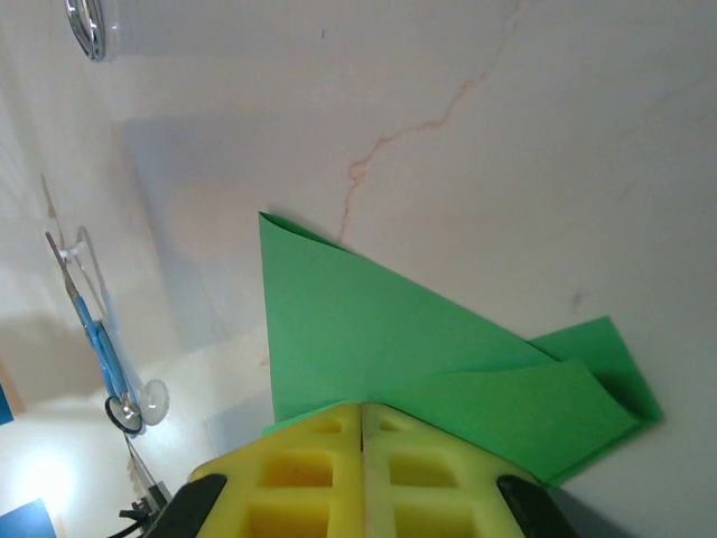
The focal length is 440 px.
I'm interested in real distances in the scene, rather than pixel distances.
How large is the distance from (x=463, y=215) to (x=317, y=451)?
0.144 ft

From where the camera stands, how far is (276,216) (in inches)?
4.15

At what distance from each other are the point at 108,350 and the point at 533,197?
542 millimetres

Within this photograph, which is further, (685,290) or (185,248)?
(185,248)

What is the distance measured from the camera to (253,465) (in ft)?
0.217

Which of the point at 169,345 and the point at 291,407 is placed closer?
the point at 291,407

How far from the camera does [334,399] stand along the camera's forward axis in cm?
10.1

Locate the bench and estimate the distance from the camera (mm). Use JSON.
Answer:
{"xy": [504, 136], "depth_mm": 54}

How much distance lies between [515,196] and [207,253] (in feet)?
0.397

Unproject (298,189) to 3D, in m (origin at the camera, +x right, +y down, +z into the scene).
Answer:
(-0.012, -0.017, 0.094)

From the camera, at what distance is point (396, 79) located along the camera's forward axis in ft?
0.213

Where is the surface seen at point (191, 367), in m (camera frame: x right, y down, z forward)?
(-0.084, 0.049, 0.222)

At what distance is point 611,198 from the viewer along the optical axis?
4.6 cm

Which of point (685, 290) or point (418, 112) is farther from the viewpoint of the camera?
point (418, 112)

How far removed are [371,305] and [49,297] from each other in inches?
29.16

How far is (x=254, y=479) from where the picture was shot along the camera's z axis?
0.063m

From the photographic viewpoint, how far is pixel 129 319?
0.349 m

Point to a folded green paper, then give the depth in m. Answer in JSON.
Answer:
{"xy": [448, 348], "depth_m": 0.070}

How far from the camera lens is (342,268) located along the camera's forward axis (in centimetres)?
8.6
